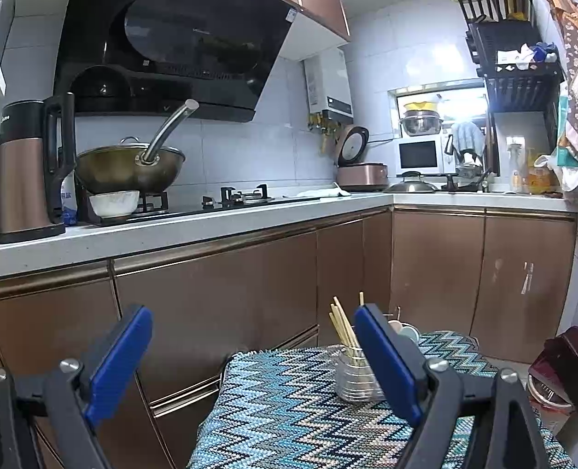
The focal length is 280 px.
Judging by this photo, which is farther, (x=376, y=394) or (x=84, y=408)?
(x=376, y=394)

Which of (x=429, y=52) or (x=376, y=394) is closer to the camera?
(x=376, y=394)

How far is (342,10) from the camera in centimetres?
121.6

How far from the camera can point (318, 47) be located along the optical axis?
1.342 meters

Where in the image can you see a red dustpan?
(567, 360)

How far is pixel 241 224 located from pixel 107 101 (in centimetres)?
68.9

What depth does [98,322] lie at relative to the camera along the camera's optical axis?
15.58 inches

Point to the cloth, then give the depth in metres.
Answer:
(304, 433), 0.386 metres

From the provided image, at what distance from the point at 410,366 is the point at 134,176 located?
26.86 inches

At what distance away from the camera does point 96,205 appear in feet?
1.549

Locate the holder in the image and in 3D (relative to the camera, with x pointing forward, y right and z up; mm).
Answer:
(357,376), at (439, 125, -245)

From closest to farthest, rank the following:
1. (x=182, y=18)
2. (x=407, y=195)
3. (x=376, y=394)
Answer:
(x=376, y=394) < (x=182, y=18) < (x=407, y=195)

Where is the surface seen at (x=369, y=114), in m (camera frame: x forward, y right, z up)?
(1.786, 0.578, 0.822)

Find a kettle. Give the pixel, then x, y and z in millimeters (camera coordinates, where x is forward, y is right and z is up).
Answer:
(28, 176), at (319, -438, 99)

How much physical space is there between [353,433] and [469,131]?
4.808 ft

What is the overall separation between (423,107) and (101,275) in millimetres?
1838

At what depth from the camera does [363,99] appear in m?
1.789

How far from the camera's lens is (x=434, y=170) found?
60.42 inches

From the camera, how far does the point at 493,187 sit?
1.297 metres

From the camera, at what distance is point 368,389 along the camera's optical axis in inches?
17.40

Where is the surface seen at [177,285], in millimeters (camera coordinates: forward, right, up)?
(513, -215, -100)
